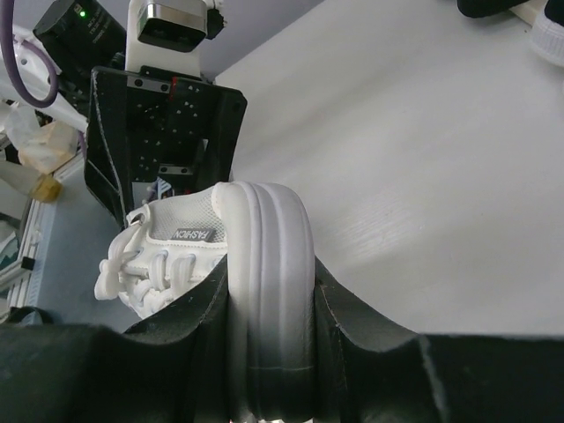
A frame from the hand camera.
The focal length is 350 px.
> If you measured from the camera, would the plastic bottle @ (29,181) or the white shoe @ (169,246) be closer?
Of the plastic bottle @ (29,181) and the white shoe @ (169,246), the shallower in depth is the white shoe.
